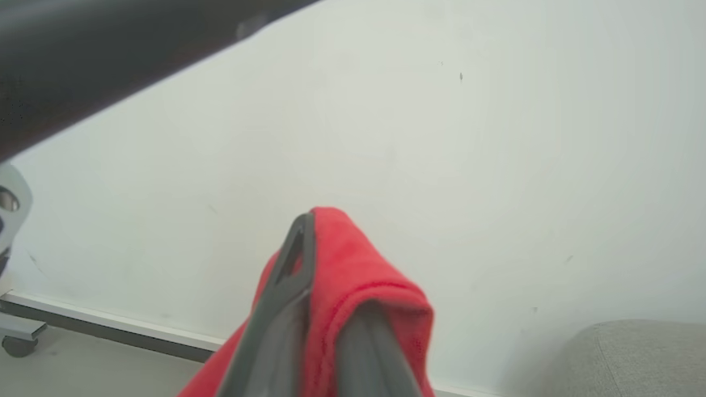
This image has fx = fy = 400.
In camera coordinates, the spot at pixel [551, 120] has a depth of 50.5 cm.
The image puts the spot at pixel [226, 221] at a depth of 66.3 cm.
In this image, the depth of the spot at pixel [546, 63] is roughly 48.9 cm.
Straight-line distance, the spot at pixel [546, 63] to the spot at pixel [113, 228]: 76.1 cm.
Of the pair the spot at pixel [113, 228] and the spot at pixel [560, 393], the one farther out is the spot at pixel [113, 228].
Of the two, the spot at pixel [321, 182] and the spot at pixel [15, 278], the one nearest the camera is the spot at pixel [321, 182].
